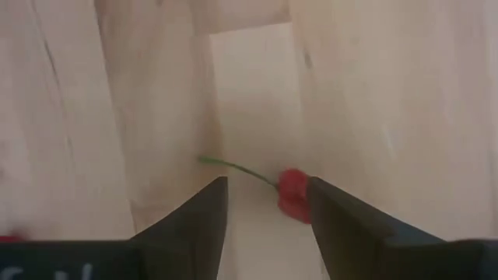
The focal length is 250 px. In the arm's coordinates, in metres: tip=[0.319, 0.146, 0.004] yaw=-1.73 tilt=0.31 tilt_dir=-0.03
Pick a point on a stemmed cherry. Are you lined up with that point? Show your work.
Stemmed cherry: at (292, 193)
Where the gripper would land: (270, 177)
Error right in the image ≈ 0.011 m
Error up in the image ≈ -0.007 m
Image right, in the arm's axes = (cos(yaw), sin(yaw)) = (cos(-1.73), sin(-1.73)) = (-0.159, -0.987)
Image up, in the arm's axes = (-sin(yaw), cos(yaw)) = (0.987, -0.159)
Move = error right * image right + error up * image up = 0.011 * (-0.159, -0.987) + (-0.007) * (0.987, -0.159) = (-0.009, -0.010) m
Goal = tip + move = (0.319, 0.146) + (-0.009, -0.010) = (0.310, 0.136) m
Length of the move = sqrt((-0.009)^2 + (-0.010)^2) = 0.013 m
Lined up (within 0.02 m)? 0.013 < 0.02, so yes
